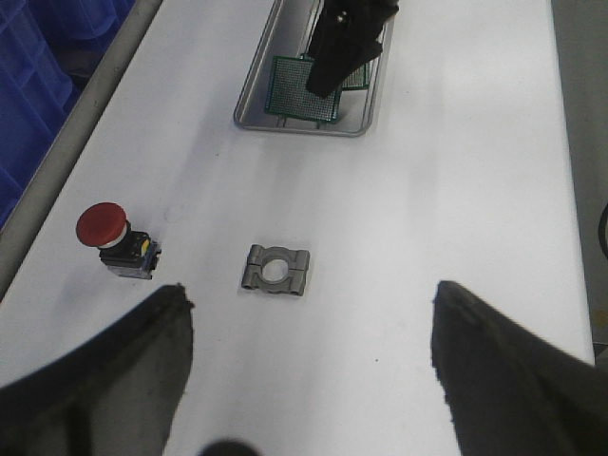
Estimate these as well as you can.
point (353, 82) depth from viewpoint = 50.1 cm
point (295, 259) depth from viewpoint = 39.4 cm
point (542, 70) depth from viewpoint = 48.4 cm
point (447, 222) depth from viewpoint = 40.6 cm
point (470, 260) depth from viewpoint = 38.5 cm
